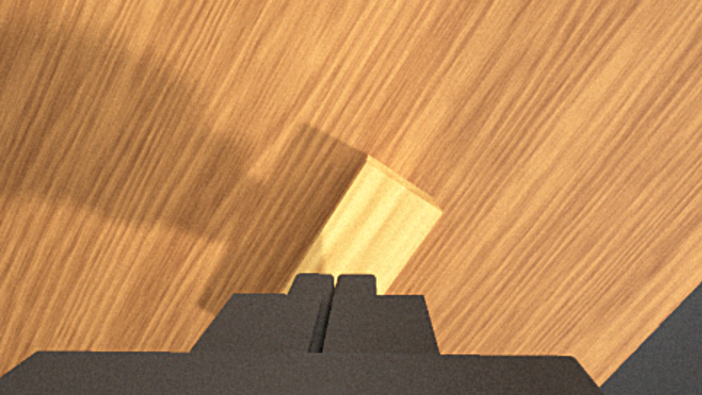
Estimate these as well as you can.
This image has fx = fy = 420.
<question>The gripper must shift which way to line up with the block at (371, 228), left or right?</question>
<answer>right</answer>
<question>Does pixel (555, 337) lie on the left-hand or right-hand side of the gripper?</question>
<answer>right</answer>
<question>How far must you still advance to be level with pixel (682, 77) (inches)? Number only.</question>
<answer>1.6</answer>
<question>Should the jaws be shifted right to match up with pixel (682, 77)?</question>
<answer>yes</answer>
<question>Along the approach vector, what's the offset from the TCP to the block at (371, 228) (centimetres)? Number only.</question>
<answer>1.8</answer>
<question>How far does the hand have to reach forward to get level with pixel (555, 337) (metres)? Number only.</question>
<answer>0.041</answer>
